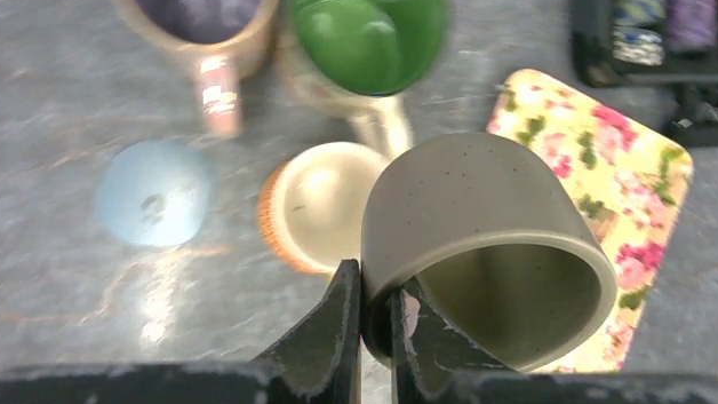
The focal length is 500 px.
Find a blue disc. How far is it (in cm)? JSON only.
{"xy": [152, 198], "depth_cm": 38.3}
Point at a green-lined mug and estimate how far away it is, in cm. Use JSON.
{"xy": [364, 6], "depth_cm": 38.4}
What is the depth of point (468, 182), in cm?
12.8
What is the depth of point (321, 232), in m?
0.314
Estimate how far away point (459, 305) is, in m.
0.167
